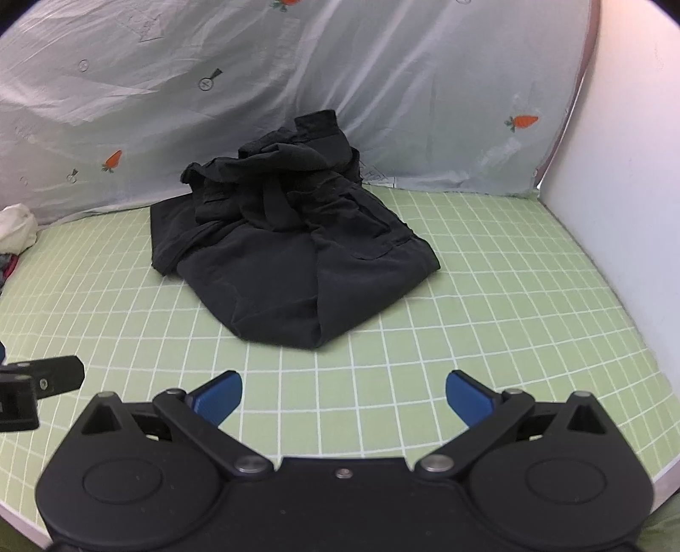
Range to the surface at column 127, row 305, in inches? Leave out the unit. 13.8
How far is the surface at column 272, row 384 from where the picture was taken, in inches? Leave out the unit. 11.9
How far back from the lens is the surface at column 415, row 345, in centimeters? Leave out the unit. 34.0
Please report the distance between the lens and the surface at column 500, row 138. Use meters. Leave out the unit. 0.512
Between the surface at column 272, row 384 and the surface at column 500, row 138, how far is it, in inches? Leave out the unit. 23.2
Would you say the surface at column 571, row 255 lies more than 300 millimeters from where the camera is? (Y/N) Y
